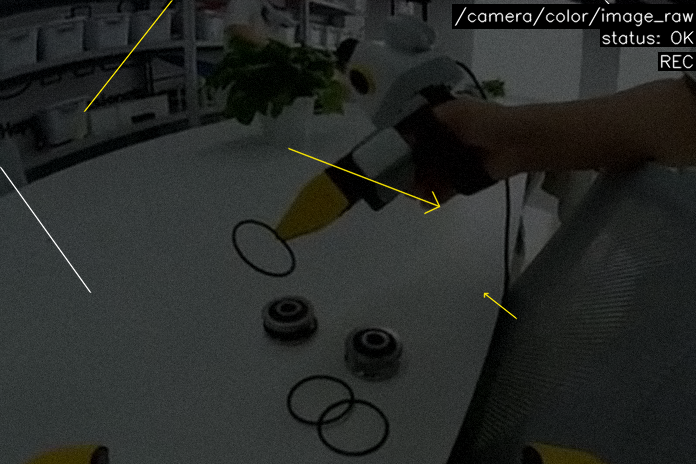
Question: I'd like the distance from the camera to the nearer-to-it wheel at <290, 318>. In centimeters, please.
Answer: Roughly 28.1 cm.

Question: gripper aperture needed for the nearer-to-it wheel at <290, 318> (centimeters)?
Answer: Close to 4.2 cm.

